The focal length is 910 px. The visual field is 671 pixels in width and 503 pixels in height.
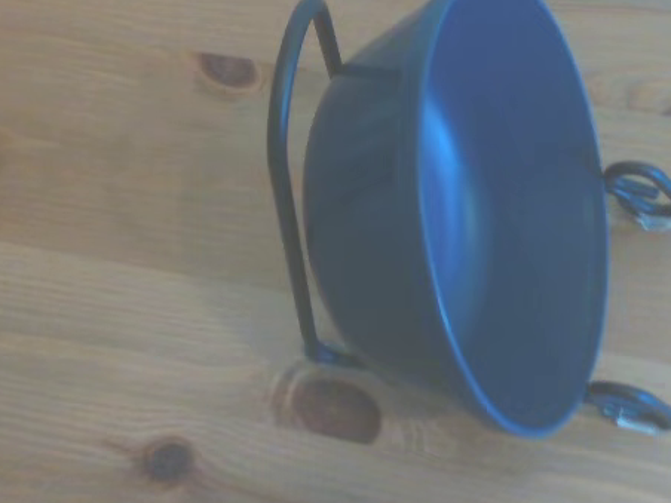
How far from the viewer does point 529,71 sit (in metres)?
0.30

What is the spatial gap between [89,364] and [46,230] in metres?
0.06

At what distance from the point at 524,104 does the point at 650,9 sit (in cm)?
8.8

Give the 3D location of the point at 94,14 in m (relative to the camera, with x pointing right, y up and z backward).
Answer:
(-0.100, 0.099, -0.380)

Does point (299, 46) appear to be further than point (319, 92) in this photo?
No

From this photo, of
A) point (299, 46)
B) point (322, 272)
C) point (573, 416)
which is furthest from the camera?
point (573, 416)

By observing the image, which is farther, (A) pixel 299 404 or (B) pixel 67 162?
(B) pixel 67 162

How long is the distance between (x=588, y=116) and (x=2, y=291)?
0.716ft

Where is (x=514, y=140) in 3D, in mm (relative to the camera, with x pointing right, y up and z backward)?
(63, 39, -321)

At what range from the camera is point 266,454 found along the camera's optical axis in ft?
1.01

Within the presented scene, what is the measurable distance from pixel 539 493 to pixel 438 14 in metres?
0.16

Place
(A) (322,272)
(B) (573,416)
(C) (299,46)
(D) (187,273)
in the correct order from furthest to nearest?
(D) (187,273) → (B) (573,416) → (A) (322,272) → (C) (299,46)

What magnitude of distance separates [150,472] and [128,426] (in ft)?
0.06

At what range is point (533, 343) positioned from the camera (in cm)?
30.2

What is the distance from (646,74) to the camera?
0.35 meters

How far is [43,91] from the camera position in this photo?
36.8 centimetres

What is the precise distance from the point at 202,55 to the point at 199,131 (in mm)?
35

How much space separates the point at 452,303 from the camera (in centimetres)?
31.7

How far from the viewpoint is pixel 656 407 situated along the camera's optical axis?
0.29 metres

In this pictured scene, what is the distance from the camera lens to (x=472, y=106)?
1.040 ft

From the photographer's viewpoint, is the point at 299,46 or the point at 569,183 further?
the point at 569,183

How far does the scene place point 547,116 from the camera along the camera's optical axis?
12.37 inches

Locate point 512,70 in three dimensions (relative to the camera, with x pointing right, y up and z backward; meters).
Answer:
(0.059, 0.061, -0.304)
